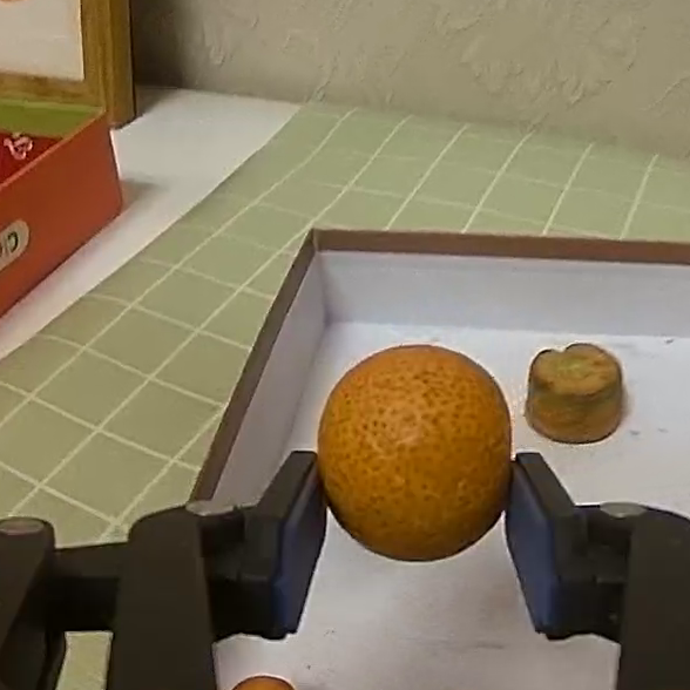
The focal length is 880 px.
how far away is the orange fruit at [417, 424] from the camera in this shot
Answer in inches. I'd estimate 5.4 inches.
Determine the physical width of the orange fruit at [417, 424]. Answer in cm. Maybe 3.2 centimeters.
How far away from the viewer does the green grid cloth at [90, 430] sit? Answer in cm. 31.5 centimeters from the camera.
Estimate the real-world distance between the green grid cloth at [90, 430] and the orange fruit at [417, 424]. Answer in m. Just about 0.222 meters.
